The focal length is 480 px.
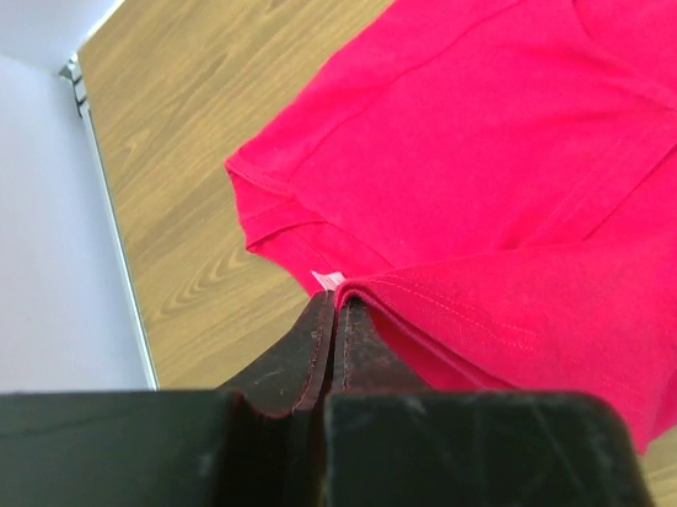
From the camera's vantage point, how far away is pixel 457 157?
281mm

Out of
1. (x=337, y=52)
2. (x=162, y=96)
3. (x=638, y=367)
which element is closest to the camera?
(x=638, y=367)

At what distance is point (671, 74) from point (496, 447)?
0.895 feet

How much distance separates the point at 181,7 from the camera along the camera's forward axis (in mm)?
440

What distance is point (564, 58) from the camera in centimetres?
25.0

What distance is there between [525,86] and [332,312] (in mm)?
206

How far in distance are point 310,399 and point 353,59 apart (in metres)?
0.289

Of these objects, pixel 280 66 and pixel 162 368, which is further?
pixel 162 368

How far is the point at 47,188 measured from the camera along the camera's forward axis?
486mm

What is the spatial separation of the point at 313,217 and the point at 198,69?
0.193 metres

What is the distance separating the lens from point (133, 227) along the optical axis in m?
0.447

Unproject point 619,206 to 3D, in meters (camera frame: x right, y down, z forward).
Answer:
(0.144, -0.024, 0.237)

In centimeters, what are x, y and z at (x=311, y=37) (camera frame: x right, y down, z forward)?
(-2.0, -16.1, 35.7)

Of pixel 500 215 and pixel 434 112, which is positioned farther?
pixel 434 112

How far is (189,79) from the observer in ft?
1.395

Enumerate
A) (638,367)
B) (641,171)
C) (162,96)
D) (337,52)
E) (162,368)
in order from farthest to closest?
(162,96) → (162,368) → (337,52) → (641,171) → (638,367)

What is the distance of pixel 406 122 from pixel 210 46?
21.4 centimetres

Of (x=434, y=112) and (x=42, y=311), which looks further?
(x=42, y=311)

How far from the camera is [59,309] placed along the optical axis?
17.21 inches

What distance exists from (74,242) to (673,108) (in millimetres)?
497

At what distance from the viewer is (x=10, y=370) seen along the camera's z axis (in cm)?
38.3

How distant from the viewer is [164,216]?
0.426 m

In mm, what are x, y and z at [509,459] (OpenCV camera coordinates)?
(11, 13, 31)
